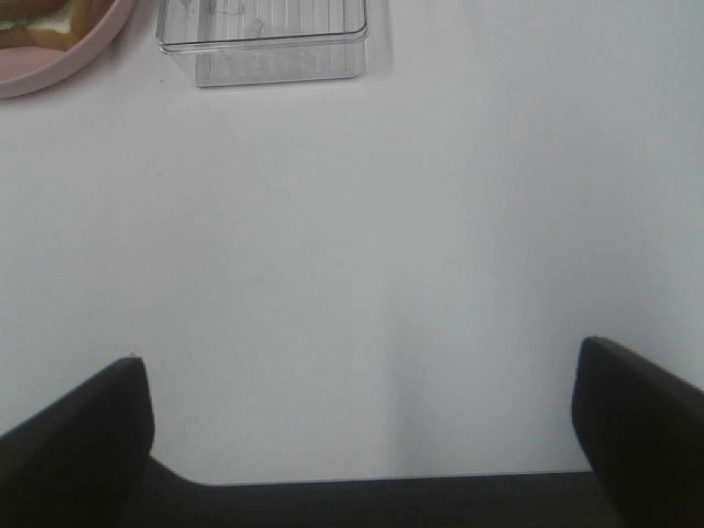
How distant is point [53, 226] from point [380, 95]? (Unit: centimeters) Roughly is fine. 23 centimeters
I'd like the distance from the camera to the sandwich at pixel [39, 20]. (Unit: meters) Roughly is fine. 0.38 meters
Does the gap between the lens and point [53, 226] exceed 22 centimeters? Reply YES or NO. YES
